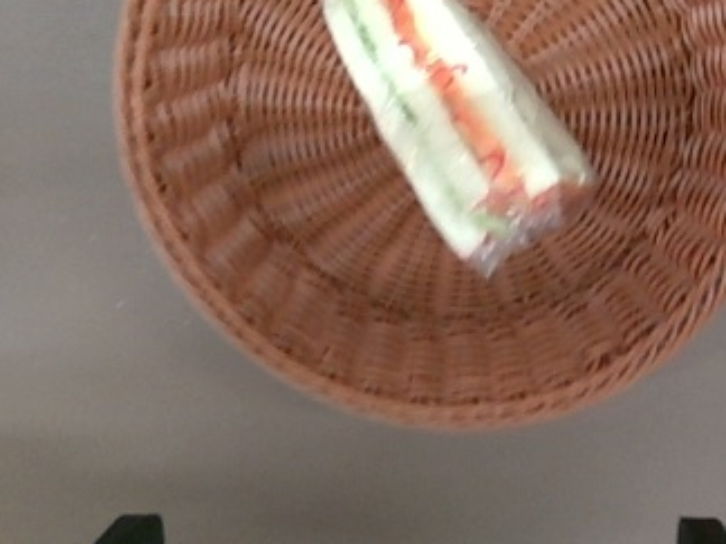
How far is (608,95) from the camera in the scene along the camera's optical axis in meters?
0.394

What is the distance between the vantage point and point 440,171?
1.043ft

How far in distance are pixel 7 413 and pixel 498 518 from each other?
28.5 centimetres

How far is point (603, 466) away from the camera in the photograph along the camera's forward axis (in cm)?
48.4

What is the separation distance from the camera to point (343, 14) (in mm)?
373

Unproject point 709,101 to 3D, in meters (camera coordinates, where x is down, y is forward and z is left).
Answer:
(-0.079, 0.383, -0.160)

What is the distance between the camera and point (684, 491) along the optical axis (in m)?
0.482

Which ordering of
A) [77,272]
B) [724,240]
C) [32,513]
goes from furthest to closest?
[32,513] > [77,272] > [724,240]

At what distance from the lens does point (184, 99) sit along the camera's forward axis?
40.9cm

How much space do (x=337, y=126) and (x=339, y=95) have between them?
15 mm

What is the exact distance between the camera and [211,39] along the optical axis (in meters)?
0.407

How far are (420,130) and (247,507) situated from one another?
288 millimetres

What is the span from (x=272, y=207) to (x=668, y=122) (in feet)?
0.652

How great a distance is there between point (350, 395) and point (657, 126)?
0.196 m

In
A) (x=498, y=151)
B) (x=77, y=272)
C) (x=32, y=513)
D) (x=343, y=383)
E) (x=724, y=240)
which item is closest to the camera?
(x=498, y=151)

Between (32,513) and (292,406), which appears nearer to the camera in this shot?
(292,406)

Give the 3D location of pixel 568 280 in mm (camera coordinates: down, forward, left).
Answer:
(5, 432, -104)

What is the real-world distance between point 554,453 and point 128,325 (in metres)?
0.245

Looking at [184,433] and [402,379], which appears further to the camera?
[184,433]

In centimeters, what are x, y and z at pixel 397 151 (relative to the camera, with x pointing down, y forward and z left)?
(-4.7, 33.5, -1.4)

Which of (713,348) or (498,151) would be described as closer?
(498,151)

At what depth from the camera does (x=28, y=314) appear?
50.0 centimetres

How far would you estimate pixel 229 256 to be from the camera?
43.0cm
